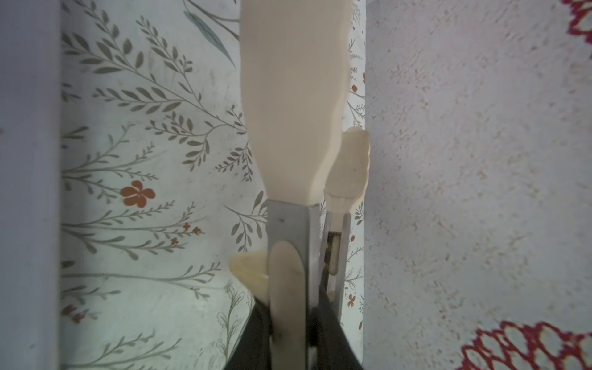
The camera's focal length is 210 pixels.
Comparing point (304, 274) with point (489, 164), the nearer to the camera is point (304, 274).
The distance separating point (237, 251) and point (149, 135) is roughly 9cm.
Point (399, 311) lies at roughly 28cm from the camera.
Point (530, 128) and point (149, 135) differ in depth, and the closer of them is point (149, 135).
